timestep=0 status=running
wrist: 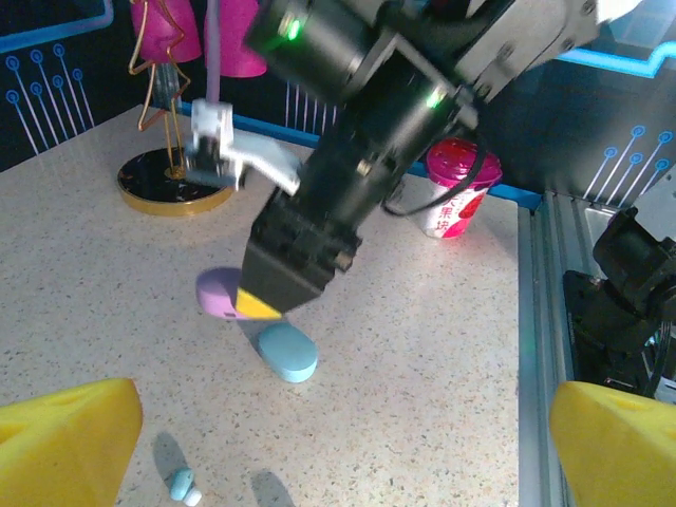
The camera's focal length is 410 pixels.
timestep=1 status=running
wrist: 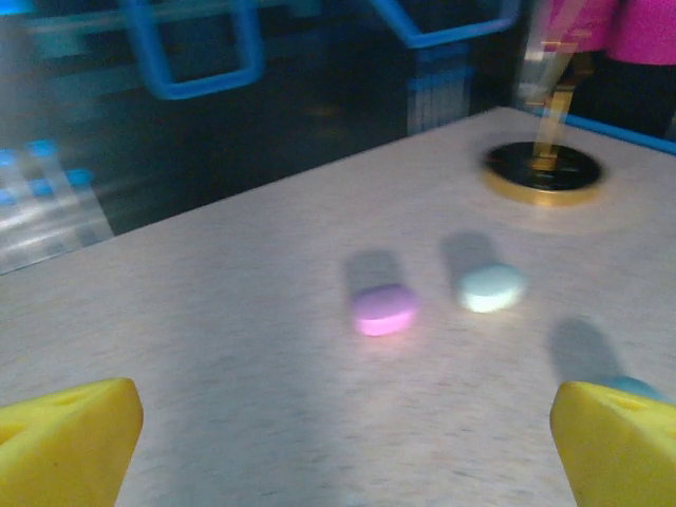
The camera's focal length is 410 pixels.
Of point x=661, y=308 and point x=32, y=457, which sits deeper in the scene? point x=661, y=308
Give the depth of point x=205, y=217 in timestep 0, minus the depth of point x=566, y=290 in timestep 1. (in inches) 6.0 in
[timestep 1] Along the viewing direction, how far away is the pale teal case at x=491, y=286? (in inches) 14.3 in
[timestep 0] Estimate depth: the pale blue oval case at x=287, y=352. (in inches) 14.4 in
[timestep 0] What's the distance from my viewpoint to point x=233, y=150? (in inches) 9.8 in
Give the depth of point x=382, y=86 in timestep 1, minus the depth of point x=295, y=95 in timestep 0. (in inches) -4.3 in
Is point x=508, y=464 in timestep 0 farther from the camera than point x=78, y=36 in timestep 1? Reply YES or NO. NO
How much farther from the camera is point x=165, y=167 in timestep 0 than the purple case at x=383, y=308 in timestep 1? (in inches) 9.0 in
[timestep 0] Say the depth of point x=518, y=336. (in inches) 17.3 in
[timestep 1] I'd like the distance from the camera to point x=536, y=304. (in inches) 14.8 in
